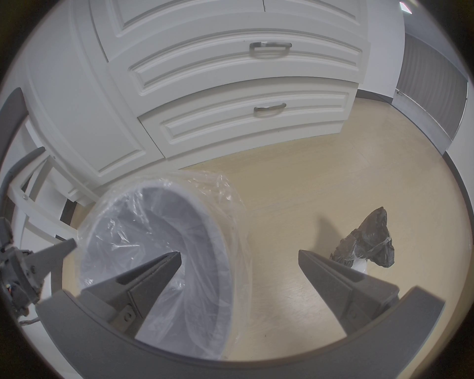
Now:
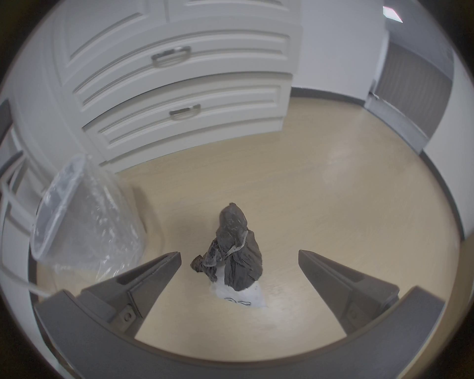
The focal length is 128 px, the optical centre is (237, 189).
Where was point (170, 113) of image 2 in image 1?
[255, 109]
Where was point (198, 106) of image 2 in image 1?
[284, 105]
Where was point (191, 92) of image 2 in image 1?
[279, 91]
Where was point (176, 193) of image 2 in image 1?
[266, 194]
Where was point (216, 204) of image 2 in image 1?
[312, 205]
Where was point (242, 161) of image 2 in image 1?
[320, 163]
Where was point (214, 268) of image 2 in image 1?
[351, 261]
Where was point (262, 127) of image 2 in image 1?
[327, 129]
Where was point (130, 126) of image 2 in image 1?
[206, 119]
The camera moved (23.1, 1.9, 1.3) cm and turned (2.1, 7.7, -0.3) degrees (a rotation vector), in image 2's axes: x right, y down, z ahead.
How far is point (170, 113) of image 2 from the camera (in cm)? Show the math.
In image 1: (255, 109)
Lens distortion: too large to triangulate
Depth by eye ≈ 36.1 cm
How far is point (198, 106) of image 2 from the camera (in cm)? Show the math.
In image 1: (284, 105)
Lens distortion: too large to triangulate
Depth by eye ≈ 37.3 cm
